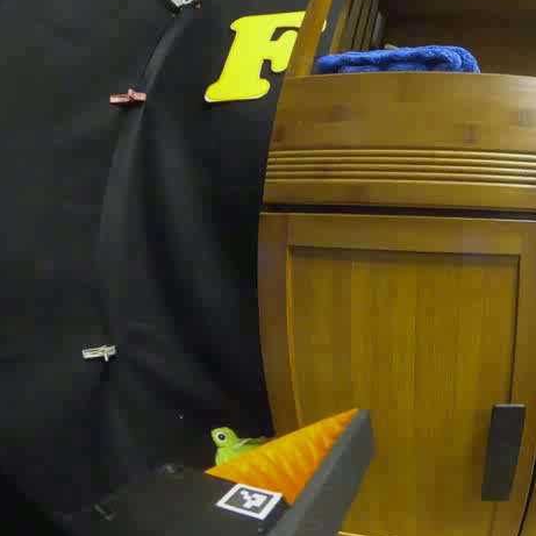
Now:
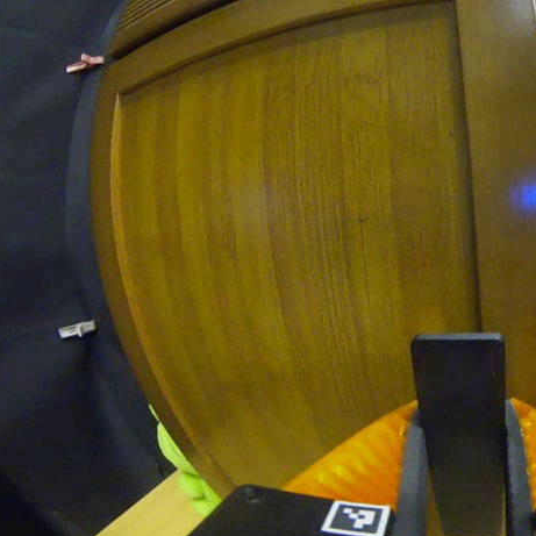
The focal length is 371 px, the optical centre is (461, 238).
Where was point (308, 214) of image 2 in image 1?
[436, 351]
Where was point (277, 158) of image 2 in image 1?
[422, 324]
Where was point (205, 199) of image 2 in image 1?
[371, 334]
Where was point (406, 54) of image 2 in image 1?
[494, 284]
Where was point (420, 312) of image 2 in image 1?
[482, 395]
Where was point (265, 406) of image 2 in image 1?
[381, 439]
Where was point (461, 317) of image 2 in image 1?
[499, 398]
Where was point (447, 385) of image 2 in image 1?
[500, 426]
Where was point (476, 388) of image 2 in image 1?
[511, 427]
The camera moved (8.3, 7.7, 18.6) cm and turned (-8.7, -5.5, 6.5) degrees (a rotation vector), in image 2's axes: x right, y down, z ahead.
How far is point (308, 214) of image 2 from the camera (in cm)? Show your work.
Match in image 1: (436, 351)
Lens distortion: too large to triangulate
Depth ≈ 14.7 cm
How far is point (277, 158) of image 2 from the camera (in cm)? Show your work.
Match in image 1: (422, 324)
Lens distortion: too large to triangulate
Depth ≈ 14.4 cm
